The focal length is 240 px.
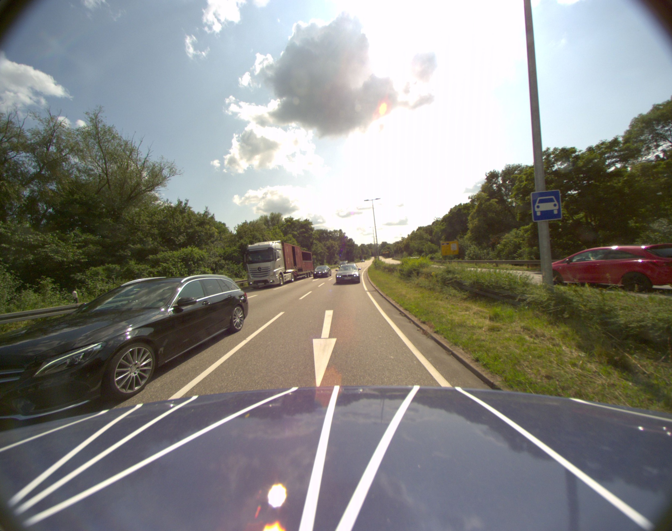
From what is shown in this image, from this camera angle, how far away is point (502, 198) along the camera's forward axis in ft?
136

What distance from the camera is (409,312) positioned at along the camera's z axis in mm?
6925

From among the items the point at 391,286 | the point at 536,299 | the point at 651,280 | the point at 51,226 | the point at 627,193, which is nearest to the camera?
the point at 536,299

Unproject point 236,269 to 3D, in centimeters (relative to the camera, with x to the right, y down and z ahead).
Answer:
(-1135, 10, 2642)

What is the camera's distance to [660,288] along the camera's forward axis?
6.62 meters

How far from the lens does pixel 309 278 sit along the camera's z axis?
29.4 meters

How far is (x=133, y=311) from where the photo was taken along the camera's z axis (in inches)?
155

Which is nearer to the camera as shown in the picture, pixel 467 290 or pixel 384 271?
pixel 467 290

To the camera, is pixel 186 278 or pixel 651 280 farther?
pixel 186 278

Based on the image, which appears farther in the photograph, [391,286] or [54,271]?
[54,271]

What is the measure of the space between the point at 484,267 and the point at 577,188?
1056cm

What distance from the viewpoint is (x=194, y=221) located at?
84.4ft

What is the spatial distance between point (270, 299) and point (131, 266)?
1249 cm

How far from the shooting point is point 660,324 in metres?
2.96

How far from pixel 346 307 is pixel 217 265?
66.2 feet

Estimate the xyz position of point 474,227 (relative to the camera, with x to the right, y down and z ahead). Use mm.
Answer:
(22964, -6820, 39552)

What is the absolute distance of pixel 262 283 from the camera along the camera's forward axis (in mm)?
18909

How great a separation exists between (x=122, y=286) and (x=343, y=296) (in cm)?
1531

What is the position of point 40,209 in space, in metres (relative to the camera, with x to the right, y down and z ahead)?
(-28.97, -5.73, 23.04)

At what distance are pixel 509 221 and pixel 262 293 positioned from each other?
4298 cm

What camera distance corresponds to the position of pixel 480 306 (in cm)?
655

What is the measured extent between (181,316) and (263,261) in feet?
50.7

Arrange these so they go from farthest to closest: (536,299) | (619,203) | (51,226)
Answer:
(51,226)
(619,203)
(536,299)
